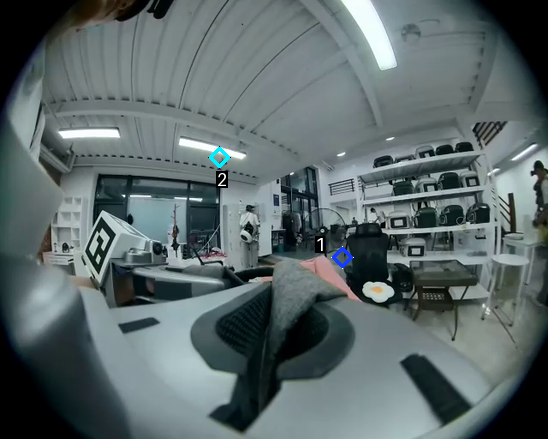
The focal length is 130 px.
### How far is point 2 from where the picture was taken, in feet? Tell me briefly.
The camera is 9.6 feet from point 2.

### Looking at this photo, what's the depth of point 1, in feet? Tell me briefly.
It's about 10.6 feet away.

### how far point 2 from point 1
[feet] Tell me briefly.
Around 13.6 feet, point to point.

